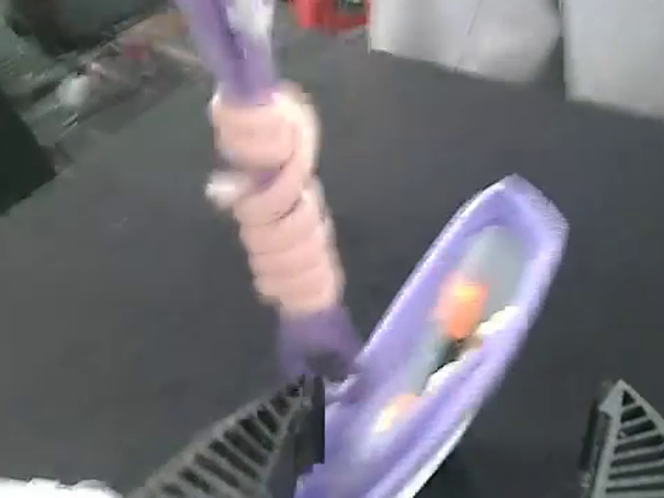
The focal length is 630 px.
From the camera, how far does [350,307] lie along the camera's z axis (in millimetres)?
434

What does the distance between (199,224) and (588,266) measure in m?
0.30

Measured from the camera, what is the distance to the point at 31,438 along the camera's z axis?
42.8cm

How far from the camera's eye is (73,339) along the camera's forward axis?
1.569 ft

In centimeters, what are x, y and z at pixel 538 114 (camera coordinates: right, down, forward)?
(17.0, -11.1, 51.8)

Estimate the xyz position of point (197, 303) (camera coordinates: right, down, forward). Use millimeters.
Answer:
(-98, 40, 471)

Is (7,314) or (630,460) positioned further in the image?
(7,314)

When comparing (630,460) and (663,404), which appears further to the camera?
(663,404)

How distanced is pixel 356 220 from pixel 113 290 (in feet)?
0.64

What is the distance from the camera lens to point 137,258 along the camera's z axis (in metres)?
0.52

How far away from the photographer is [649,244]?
0.41 m

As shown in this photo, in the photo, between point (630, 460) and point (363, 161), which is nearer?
point (630, 460)

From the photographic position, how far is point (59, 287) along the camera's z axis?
52.2cm

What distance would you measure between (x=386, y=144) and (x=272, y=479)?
461mm

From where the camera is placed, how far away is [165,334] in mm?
459

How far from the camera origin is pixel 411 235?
1.522 ft

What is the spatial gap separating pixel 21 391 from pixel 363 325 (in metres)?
0.24
